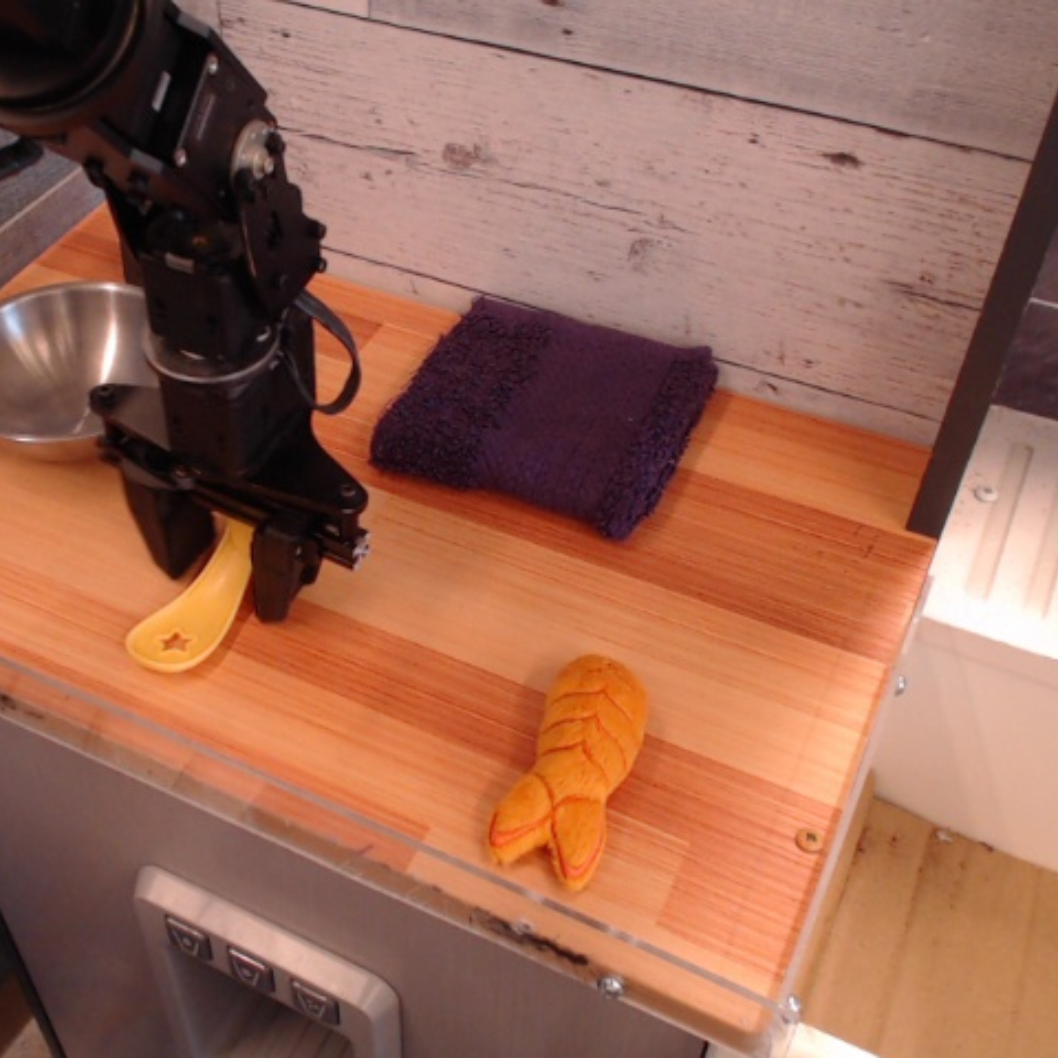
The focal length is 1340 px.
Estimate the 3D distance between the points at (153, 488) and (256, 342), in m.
0.07
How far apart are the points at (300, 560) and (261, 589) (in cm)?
2.0
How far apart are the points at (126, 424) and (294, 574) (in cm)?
7.3
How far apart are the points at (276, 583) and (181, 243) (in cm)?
11.9
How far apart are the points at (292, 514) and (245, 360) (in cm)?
5.8
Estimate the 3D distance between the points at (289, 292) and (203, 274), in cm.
3.0
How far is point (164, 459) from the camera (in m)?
0.45
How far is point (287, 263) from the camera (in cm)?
37.5
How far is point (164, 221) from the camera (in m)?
0.38
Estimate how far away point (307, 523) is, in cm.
42.7
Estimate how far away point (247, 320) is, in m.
0.38
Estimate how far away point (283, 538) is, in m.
0.42
